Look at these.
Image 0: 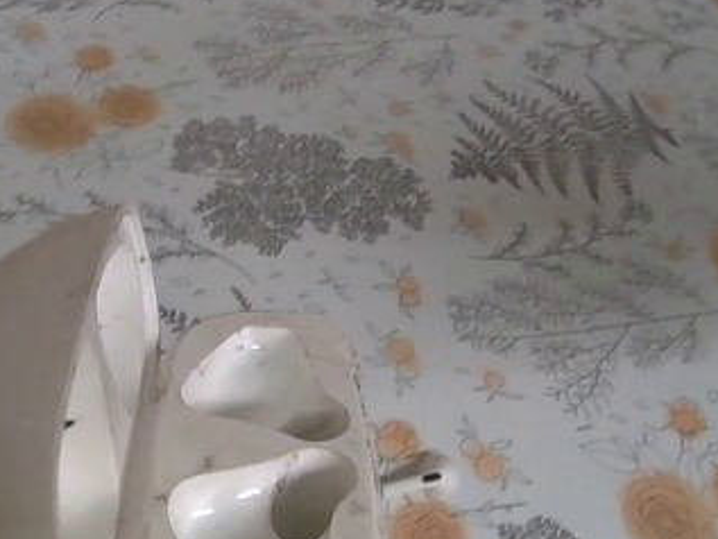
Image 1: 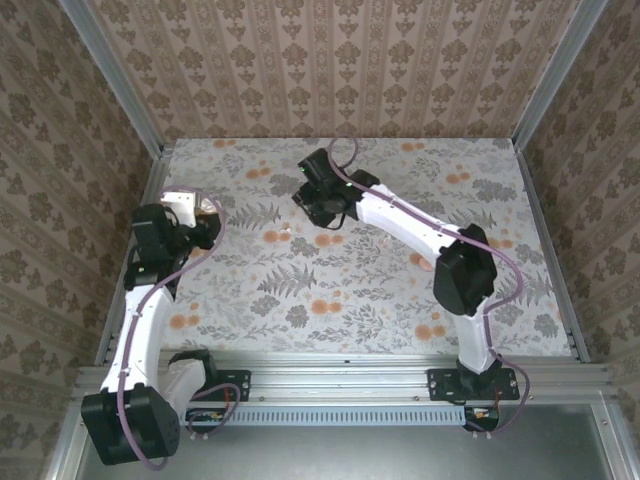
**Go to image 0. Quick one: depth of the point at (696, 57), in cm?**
60.7 centimetres.

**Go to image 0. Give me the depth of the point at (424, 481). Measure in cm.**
35.6 centimetres.

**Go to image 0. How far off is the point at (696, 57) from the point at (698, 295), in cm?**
21.1 centimetres.

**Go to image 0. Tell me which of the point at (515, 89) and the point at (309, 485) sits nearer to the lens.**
The point at (309, 485).

